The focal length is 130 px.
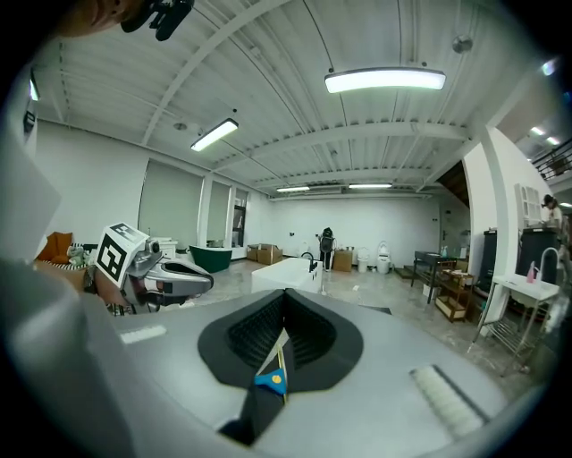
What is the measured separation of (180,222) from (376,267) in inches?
250.54

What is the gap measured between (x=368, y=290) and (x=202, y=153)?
5193 millimetres

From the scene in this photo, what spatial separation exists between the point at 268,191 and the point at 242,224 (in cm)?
180.2

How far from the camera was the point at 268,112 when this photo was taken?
5.625 feet

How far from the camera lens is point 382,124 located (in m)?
1.567

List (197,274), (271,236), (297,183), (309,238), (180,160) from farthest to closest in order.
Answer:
(271,236) > (309,238) > (297,183) > (180,160) > (197,274)

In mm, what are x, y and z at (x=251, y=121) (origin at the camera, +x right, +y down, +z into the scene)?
(-569, -1735, 1902)

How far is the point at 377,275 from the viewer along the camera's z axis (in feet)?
11.777

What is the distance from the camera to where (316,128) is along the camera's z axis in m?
2.016

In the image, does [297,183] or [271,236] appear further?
[271,236]

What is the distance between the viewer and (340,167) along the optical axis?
3389mm

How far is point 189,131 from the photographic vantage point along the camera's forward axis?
1.593 meters

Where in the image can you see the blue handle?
(271, 380)

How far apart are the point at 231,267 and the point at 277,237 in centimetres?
259.3

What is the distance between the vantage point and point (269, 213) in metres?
6.276

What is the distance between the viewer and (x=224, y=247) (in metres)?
4.420

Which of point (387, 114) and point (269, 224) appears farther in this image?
point (269, 224)

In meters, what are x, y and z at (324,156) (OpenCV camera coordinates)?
(0.935, -1.620, 2.959)
